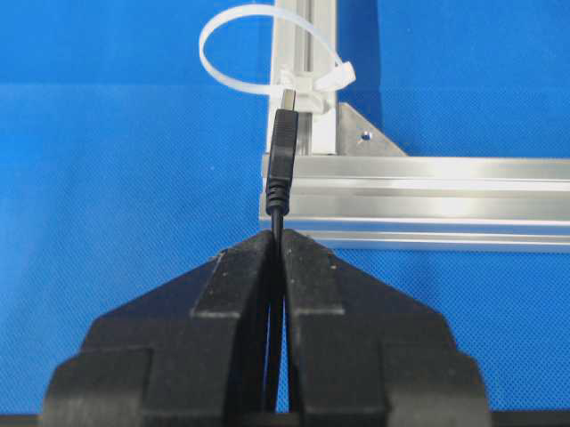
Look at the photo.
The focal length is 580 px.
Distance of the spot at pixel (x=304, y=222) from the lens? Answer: 22.3 centimeters.
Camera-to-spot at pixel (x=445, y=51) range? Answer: 29.3 centimeters.
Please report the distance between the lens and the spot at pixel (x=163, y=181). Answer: 26.5 centimeters.
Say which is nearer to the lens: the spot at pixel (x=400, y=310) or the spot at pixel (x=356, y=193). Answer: The spot at pixel (x=400, y=310).
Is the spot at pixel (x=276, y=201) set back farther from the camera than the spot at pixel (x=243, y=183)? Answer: No.
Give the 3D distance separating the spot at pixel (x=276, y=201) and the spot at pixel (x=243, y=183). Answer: 10.3 centimeters.
